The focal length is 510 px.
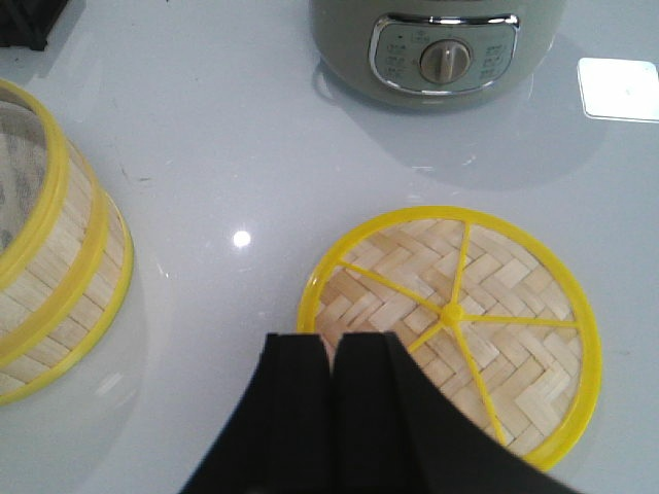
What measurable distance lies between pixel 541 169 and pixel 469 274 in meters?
0.16

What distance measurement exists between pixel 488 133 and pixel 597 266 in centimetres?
16.0

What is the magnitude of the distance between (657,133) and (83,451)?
564mm

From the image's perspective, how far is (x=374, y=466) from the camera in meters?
0.08

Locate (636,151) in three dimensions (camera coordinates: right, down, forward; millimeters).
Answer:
(292, -78, 480)

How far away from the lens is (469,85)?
1.467 feet

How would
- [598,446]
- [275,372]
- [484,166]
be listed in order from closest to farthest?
[275,372] → [598,446] → [484,166]

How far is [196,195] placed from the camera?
0.47 m

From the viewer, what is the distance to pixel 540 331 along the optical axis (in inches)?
14.44

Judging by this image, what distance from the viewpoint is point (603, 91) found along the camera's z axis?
20.48 inches

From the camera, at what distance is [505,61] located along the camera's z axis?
1.428ft

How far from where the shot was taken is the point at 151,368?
38.8cm

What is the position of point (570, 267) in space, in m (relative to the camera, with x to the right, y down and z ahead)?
(0.203, 0.027, 0.423)

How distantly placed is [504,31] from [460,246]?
176mm

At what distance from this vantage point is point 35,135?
14.88 inches

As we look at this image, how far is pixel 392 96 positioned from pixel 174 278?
25.6 centimetres

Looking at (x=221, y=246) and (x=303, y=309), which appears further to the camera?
(x=221, y=246)

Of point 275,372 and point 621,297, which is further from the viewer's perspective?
point 621,297

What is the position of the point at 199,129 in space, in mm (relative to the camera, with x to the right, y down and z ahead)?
(-127, -106, 508)

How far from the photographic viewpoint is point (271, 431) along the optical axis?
85mm

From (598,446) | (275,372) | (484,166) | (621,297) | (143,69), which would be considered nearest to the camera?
(275,372)

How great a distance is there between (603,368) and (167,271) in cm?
35.2
